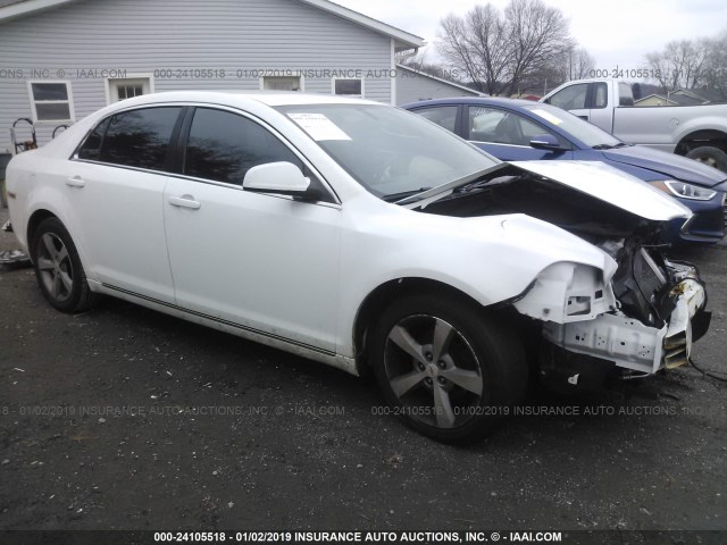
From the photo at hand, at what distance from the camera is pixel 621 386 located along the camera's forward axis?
2.92m

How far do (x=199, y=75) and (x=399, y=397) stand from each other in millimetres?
14383

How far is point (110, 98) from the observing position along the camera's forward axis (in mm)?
15188

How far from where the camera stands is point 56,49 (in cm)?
1456

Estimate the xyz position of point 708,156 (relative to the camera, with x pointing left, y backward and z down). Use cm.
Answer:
(-489, -857, -165)

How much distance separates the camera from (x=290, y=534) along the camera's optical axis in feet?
7.49

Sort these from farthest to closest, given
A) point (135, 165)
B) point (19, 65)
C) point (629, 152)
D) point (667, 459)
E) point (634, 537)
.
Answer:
point (19, 65), point (629, 152), point (135, 165), point (667, 459), point (634, 537)

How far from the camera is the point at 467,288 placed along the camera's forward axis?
8.13 feet

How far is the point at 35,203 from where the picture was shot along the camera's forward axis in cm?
438

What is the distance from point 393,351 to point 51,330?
2.72 m

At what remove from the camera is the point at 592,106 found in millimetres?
9992

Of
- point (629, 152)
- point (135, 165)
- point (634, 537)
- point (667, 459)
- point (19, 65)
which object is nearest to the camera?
point (634, 537)

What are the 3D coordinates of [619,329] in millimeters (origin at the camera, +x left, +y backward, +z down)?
(-1051, -2477, 235)

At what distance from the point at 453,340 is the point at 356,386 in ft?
3.15

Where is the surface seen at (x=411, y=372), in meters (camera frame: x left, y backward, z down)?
(-0.23, -2.85, 0.47)

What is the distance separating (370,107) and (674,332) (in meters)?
2.21

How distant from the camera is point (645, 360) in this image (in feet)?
7.98

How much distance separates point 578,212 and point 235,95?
199 centimetres

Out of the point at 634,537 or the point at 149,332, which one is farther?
the point at 149,332

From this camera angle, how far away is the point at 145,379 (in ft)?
11.6

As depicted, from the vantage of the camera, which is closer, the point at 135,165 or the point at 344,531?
the point at 344,531

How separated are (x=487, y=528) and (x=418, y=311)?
3.01ft

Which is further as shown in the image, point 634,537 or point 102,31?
point 102,31
